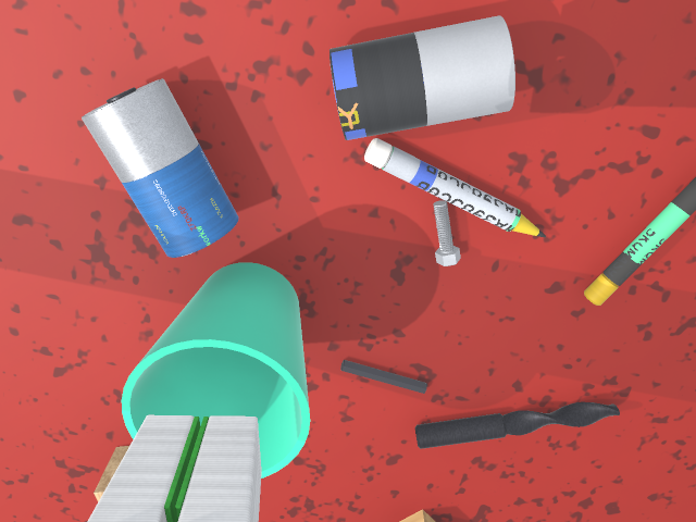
<question>What distance is the pen at [448, 187] from the camera at?</question>
<answer>235 mm</answer>
<question>How far is the spot at pixel [51, 273] from where the picture was taken?</question>
<answer>266 mm</answer>
<question>Which is farther out, the battery at [424, 77] or the bolt at [445, 237]?</question>
<answer>the bolt</answer>
<question>Given the cup at [228, 377] and the spot at pixel [589, 73], return the one farther from the camera.</question>
<answer>the cup at [228, 377]</answer>
